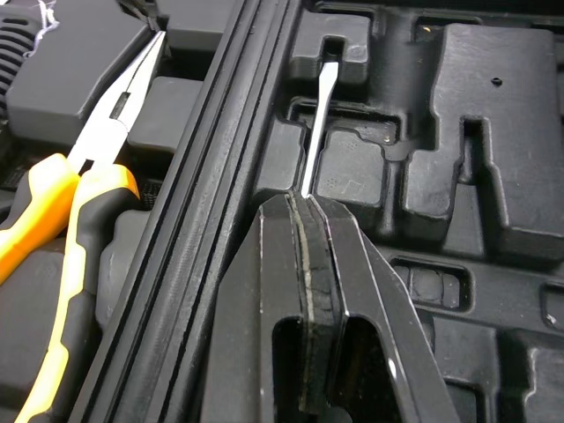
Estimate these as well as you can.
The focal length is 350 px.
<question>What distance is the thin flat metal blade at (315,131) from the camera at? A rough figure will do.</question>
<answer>That's 0.12m.</answer>
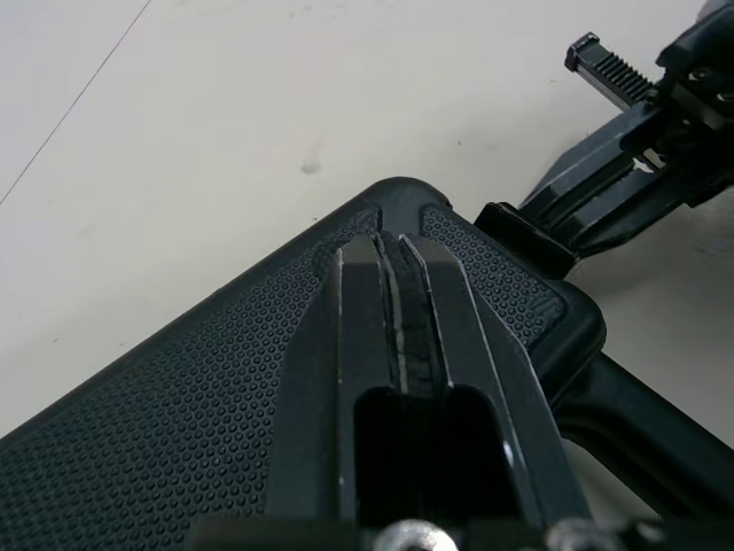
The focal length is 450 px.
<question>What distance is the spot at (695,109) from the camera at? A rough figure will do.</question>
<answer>That's 0.14m.</answer>
